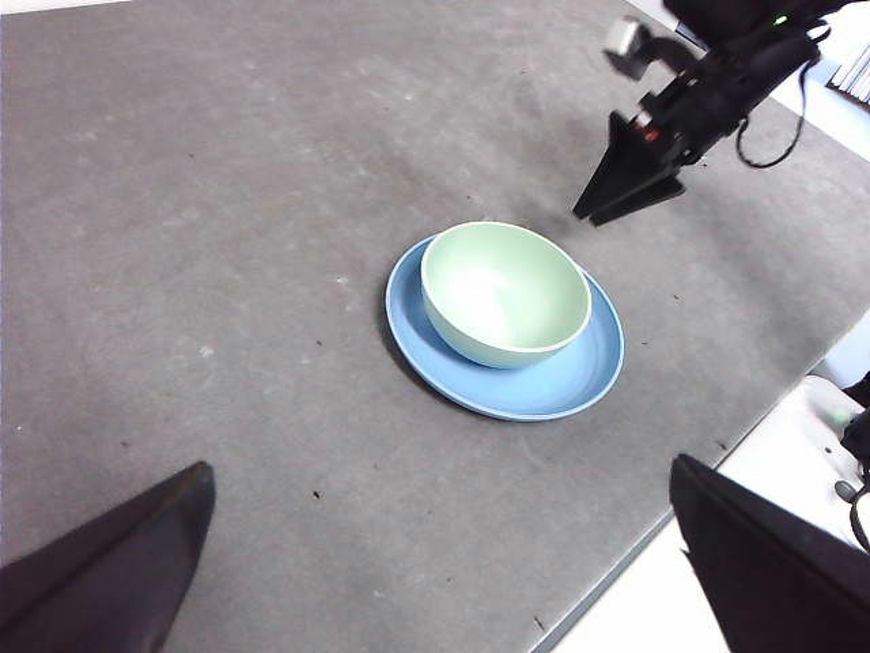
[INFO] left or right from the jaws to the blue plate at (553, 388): right
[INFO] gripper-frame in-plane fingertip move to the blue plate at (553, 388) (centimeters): 8.5 to the right, then 14.6 down
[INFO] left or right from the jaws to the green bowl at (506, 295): right
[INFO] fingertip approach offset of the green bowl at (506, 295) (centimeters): 41.6
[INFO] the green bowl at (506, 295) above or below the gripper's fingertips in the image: above
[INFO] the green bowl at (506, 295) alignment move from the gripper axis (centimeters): 5.3 to the right, then 9.4 down
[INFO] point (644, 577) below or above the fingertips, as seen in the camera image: below
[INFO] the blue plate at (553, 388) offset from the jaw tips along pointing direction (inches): 13.2
